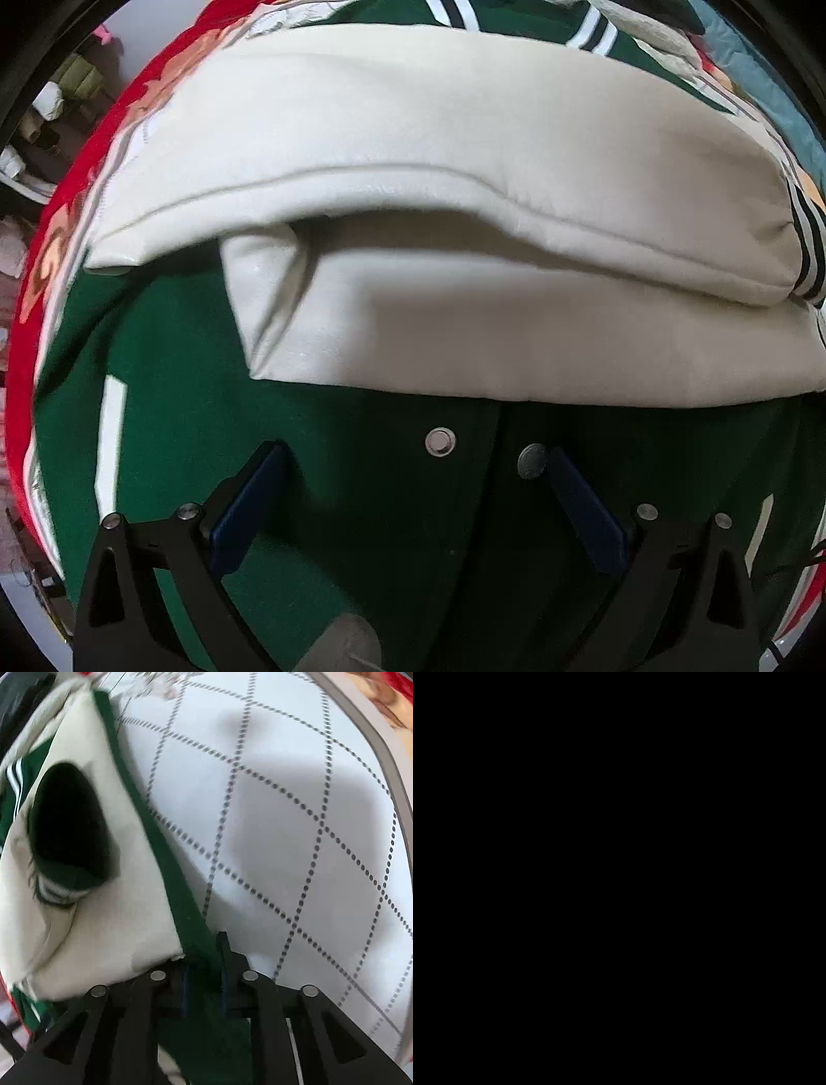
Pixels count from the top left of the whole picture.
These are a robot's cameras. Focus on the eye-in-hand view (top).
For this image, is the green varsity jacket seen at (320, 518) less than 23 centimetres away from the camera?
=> Yes.
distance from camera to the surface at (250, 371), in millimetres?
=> 114
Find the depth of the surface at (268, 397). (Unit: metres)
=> 0.117
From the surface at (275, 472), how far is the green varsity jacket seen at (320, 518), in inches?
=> 1.0
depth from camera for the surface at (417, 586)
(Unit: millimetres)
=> 100
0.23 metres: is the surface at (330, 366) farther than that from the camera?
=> No.
